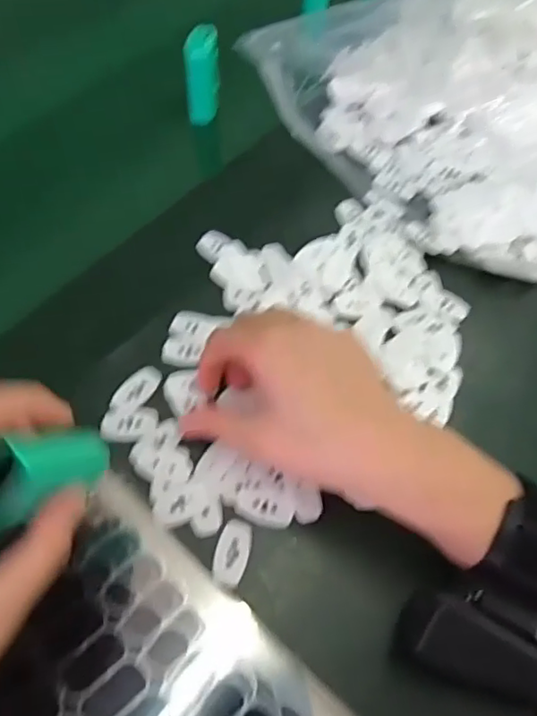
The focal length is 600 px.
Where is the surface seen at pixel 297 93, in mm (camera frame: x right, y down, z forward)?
(24, -220, 487)

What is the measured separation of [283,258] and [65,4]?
46.2 centimetres

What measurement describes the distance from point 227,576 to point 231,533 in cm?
2.2

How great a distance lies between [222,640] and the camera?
0.29m

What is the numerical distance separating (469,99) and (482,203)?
102 mm

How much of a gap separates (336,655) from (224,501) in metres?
0.09

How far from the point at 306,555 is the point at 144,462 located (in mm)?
100

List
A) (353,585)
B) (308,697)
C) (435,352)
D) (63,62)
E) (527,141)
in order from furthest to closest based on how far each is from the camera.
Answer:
(63,62) > (527,141) > (435,352) > (353,585) > (308,697)

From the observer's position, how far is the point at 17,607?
7.90 inches

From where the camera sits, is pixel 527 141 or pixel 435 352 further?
pixel 527 141

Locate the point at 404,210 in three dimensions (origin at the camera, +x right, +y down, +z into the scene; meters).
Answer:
(0.098, -0.107, 0.433)

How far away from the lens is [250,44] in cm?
46.5

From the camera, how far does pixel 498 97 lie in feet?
1.49

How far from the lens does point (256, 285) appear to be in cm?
39.0

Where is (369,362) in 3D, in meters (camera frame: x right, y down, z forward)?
(0.049, 0.002, 0.294)

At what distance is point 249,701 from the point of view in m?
0.28

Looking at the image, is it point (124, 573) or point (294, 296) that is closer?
point (124, 573)

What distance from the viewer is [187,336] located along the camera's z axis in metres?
0.37

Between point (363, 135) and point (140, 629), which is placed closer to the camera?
point (140, 629)

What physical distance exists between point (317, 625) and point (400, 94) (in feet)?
1.29

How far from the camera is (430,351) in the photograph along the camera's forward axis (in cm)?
37.4

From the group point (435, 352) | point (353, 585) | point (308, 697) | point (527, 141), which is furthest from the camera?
point (527, 141)

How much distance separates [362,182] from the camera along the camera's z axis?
0.44m
